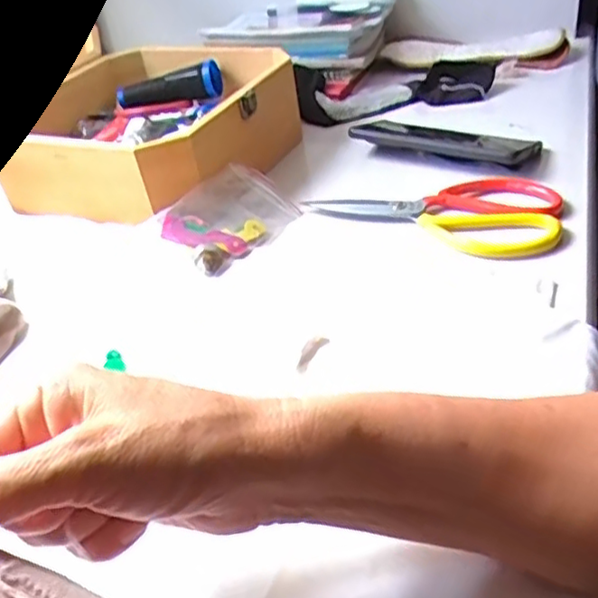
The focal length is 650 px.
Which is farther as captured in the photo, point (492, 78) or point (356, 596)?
point (492, 78)

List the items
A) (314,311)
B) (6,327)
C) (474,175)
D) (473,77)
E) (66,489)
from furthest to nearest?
1. (473,77)
2. (474,175)
3. (314,311)
4. (6,327)
5. (66,489)

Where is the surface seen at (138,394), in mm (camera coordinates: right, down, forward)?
(-56, 33, 228)

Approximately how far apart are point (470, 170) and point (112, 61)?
0.424 meters

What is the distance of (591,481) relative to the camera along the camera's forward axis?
25.3 cm

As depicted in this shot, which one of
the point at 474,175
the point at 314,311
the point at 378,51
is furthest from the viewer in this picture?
the point at 378,51

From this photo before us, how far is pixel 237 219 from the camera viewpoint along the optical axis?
20.73 inches

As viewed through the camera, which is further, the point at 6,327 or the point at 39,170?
the point at 39,170

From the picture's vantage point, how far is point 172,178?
1.722 ft

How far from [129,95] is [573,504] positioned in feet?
2.031

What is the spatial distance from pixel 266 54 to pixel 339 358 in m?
0.345

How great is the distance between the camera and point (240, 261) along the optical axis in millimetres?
505

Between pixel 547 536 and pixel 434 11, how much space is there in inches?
46.27

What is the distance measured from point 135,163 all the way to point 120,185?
3.3 centimetres

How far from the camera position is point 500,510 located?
0.251 meters

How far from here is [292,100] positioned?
0.649 meters

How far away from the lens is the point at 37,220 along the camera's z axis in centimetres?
60.2

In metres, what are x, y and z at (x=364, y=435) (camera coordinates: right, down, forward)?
(0.024, 0.049, 0.236)

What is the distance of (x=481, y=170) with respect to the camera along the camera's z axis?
56.2cm

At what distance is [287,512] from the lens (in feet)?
0.796

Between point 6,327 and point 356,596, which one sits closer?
point 356,596

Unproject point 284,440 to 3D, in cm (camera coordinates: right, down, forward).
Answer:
(-0.5, 4.9, 22.7)

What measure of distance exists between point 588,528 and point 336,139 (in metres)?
0.519
